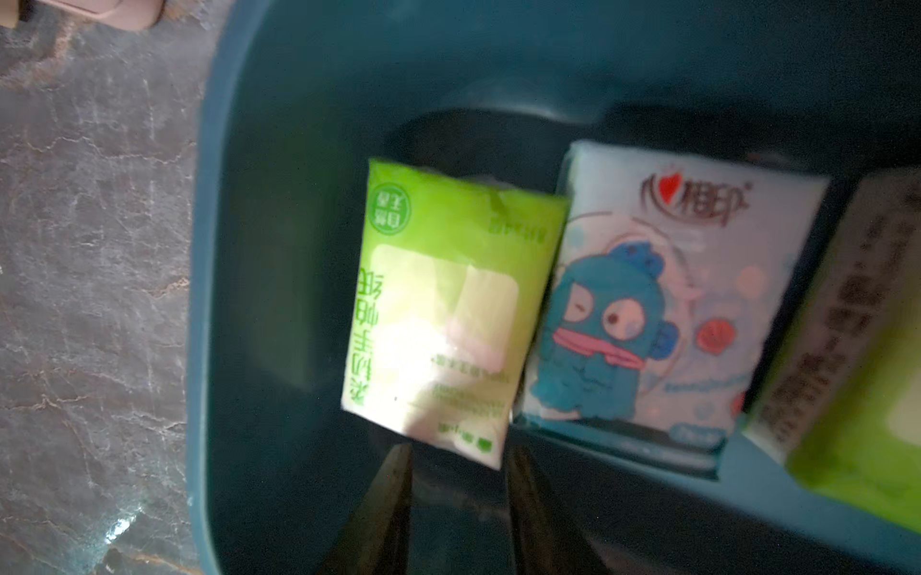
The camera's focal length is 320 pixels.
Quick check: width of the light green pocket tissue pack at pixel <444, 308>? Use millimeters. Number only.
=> 49
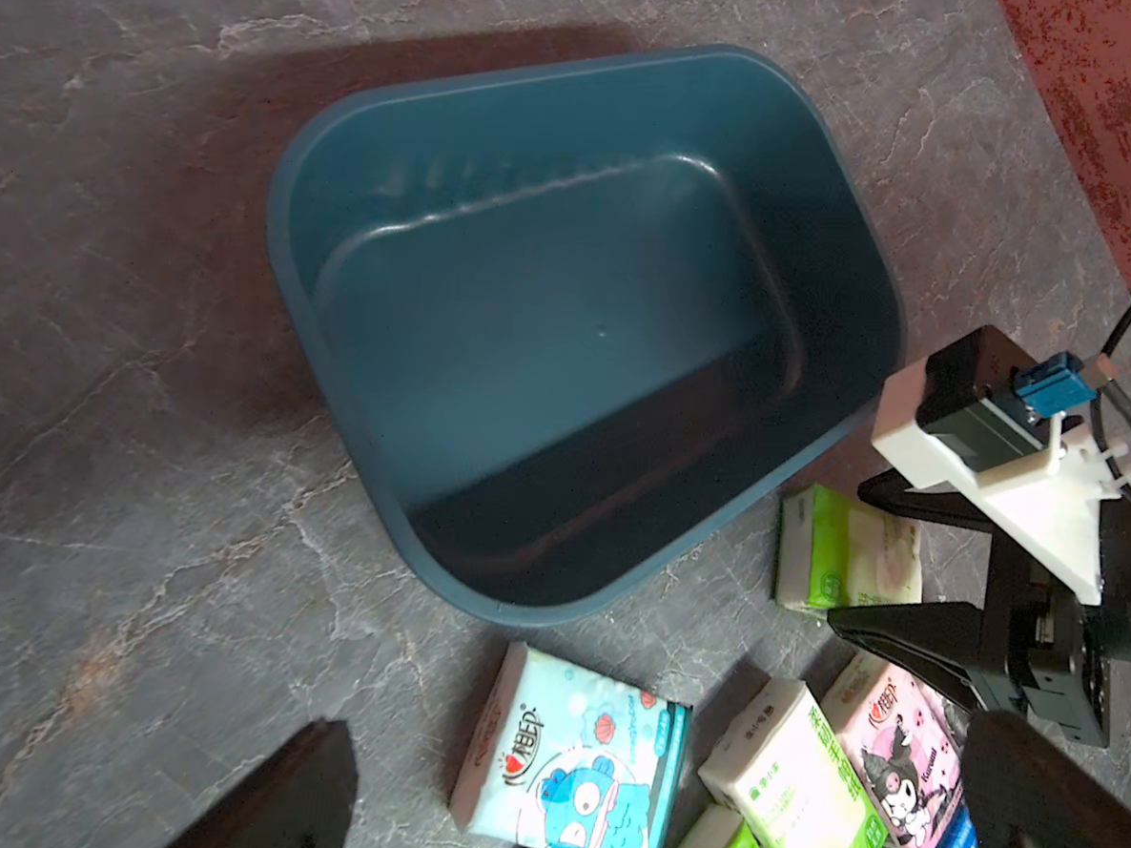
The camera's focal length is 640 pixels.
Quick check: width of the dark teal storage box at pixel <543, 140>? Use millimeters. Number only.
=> 164
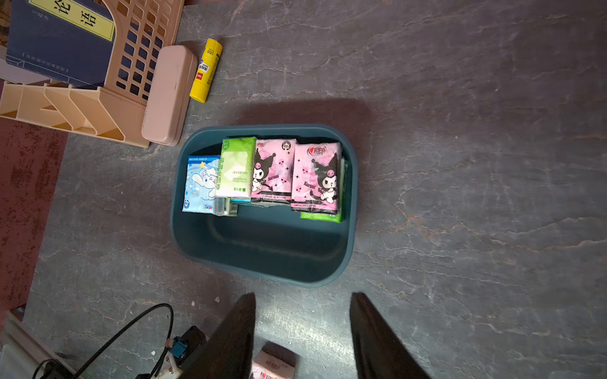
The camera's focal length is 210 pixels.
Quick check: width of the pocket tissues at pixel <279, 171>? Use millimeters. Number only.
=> 49
